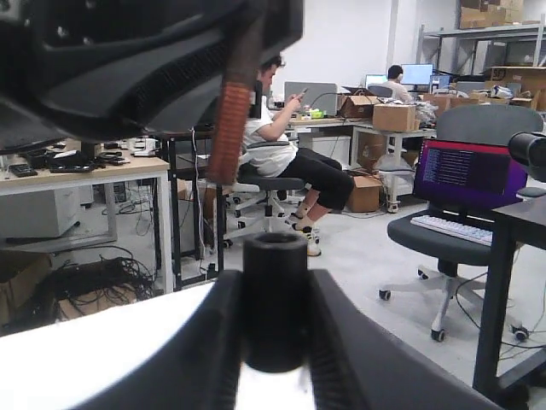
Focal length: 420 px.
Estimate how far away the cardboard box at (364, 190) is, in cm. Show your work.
Physical size: about 27.9 cm
Edges: (362, 212), (366, 177)
Size in the image = sqrt((366 - 362)^2 + (212 - 177)^2) = 35 px
Distance from the camera = focal length * physical size / size in the image = 420 * 27.9 / 35 = 334.8 cm
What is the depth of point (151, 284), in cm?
202.2
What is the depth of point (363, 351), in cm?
7.7
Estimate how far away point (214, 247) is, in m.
2.490
